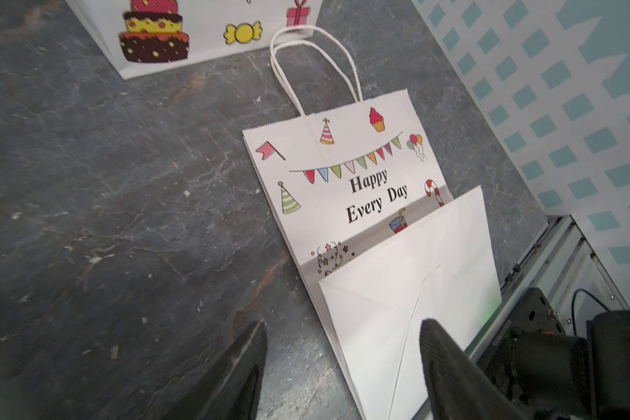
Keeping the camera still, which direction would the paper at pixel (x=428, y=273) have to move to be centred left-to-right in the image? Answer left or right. left
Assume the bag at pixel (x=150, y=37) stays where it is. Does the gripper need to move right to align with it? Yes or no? no
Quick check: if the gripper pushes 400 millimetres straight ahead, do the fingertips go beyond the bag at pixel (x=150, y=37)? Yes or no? yes
